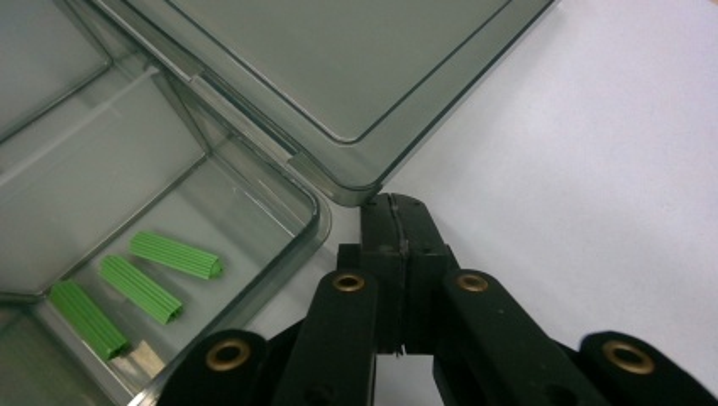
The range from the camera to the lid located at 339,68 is 129 mm.
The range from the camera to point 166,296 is 98 mm.
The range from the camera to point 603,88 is 139 mm.
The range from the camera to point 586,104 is 136 mm.
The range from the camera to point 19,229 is 80 mm.
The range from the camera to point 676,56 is 146 mm.
